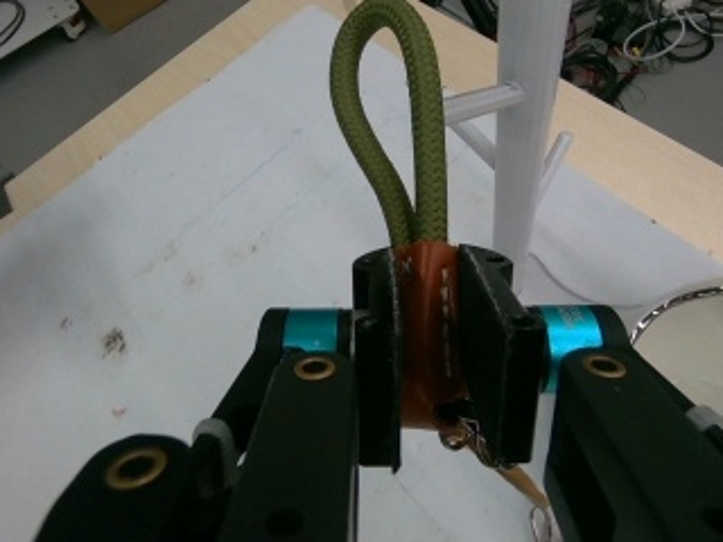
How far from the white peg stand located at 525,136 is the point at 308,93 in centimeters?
approximately 30.9 cm
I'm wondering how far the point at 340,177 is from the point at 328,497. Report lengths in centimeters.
approximately 36.5 cm
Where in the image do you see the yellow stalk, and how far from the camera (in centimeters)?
can't see any yellow stalk
